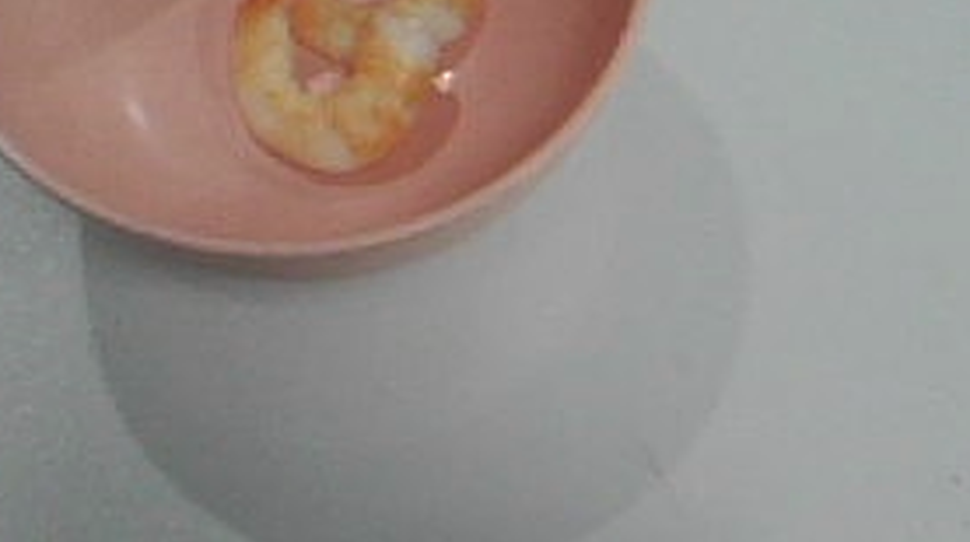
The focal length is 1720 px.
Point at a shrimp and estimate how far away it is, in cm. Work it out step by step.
Pixel: (334, 131)
Edges: (240, 19), (467, 25)
Size in pixels = √((467 − 240)² + (25 − 19)²) = 227 px
Actual size ≈ 4.7 cm
Depth = focal length × actual size / size in pixels = 1720 × 4.7 / 227 = 35.6 cm
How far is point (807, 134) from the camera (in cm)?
37.7
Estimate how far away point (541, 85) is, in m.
0.346
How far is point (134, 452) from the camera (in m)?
0.340
